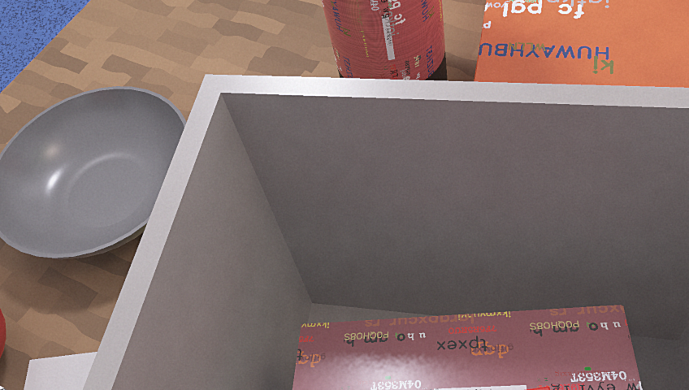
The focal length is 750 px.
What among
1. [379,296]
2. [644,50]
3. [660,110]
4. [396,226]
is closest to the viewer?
[660,110]

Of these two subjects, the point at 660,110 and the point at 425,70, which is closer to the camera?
the point at 660,110

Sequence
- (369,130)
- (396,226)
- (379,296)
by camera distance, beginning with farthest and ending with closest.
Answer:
(379,296) → (396,226) → (369,130)

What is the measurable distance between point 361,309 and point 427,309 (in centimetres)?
4.6

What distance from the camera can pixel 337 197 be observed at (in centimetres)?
40.0

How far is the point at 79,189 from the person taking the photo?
61.4 centimetres

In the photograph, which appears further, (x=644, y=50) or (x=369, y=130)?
(x=644, y=50)

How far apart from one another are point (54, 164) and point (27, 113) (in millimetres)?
90

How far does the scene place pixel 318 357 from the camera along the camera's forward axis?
36.8cm

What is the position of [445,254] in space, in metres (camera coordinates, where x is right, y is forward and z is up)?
(0.058, 0.430, -0.034)

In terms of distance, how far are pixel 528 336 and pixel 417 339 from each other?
0.05 m

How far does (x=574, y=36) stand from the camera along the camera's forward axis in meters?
0.56

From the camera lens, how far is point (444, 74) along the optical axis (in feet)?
1.97

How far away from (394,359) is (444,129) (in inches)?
4.45

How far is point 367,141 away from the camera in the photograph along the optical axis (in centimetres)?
35.5

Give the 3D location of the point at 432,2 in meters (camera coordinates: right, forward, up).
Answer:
(0.062, 0.526, 0.136)

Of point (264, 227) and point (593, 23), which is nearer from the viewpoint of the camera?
point (264, 227)

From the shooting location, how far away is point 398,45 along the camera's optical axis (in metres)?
0.53

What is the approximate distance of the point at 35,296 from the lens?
22.24 inches

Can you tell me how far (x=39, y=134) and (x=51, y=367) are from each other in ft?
0.66

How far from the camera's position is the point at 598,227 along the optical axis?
378 mm

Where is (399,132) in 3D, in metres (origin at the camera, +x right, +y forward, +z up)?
(0.025, 0.344, 0.029)

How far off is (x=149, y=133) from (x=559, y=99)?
40.3 cm
